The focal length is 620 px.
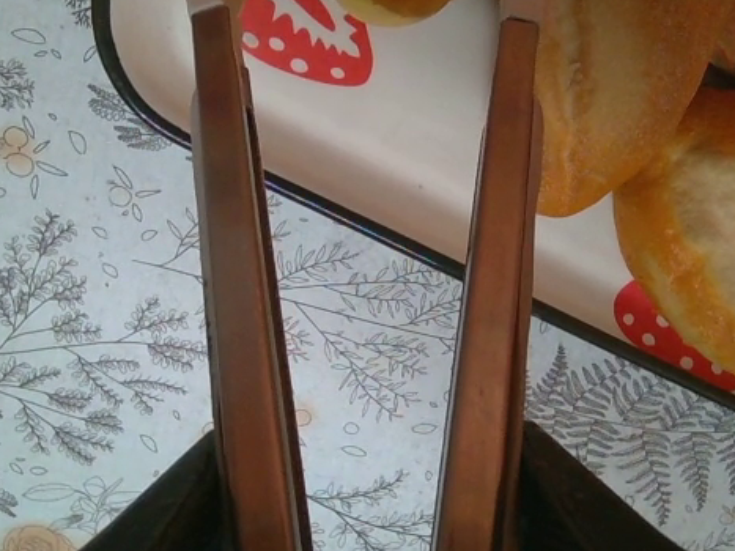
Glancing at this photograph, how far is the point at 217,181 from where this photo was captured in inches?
3.48

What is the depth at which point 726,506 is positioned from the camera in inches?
11.87

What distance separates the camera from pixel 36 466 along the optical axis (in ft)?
0.833

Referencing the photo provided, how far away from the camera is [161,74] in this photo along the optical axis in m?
0.207

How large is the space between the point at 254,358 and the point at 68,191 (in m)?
0.176

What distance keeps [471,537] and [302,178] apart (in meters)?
0.170

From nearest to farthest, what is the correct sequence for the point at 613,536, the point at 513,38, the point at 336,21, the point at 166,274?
the point at 613,536, the point at 513,38, the point at 336,21, the point at 166,274

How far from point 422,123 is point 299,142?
46 mm

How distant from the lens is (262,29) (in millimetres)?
210

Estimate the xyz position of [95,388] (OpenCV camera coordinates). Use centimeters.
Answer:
(-11.0, 4.5, 24.7)

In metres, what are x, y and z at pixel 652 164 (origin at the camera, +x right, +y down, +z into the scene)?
(0.101, -0.040, 0.217)

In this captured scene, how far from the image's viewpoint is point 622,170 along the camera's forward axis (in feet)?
0.655

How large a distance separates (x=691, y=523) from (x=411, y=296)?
186 mm

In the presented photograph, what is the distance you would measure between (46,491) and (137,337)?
0.081 metres

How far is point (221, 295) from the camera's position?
8.4cm

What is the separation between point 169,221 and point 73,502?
0.131 metres

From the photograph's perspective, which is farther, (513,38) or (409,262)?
(409,262)

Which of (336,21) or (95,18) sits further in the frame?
(336,21)

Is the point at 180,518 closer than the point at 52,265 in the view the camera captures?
Yes

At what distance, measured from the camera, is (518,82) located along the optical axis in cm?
9.4

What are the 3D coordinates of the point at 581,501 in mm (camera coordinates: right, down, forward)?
(24, 25, 68)

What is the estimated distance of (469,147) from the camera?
232mm

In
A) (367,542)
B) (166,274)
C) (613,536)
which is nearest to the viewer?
(613,536)
